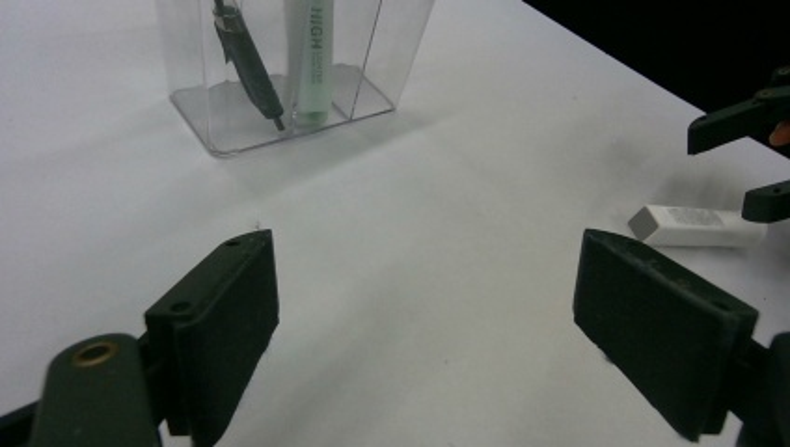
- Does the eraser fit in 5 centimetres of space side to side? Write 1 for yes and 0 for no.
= 1
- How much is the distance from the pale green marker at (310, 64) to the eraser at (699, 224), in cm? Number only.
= 24
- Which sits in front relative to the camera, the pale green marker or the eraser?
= pale green marker
